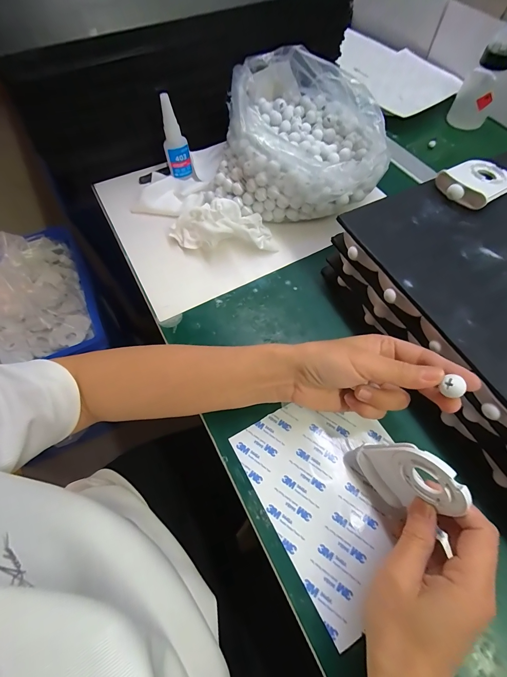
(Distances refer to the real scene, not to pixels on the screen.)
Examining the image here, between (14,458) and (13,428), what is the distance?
0.022 metres

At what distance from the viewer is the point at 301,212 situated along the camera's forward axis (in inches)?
15.83

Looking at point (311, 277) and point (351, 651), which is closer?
point (351, 651)

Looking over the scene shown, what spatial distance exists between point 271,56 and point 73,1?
0.929ft

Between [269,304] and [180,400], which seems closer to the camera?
[180,400]

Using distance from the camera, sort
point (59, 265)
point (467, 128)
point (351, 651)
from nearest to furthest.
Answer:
1. point (351, 651)
2. point (467, 128)
3. point (59, 265)

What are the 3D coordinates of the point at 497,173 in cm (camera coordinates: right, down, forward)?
(27.5, -18.6, 34.0)

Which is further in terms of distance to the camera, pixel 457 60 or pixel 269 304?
pixel 457 60

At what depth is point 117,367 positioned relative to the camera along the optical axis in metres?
0.289

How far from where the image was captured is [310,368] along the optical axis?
241 mm

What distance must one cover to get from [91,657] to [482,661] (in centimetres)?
27.1

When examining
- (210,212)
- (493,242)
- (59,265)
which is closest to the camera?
(493,242)

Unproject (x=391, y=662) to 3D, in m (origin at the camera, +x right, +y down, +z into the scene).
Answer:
(0.082, 0.193, 0.179)

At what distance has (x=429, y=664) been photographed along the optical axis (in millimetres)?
172

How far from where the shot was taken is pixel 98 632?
0.192 meters

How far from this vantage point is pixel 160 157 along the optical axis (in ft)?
1.558

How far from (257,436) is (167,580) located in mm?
174

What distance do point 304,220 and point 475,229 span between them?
20.3 cm

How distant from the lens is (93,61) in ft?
1.146

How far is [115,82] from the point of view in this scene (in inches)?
14.78

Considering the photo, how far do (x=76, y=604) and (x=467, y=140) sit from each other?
84.1cm

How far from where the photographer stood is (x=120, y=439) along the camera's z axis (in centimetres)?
52.0

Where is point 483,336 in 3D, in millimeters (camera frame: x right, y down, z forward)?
(190, -2, 248)
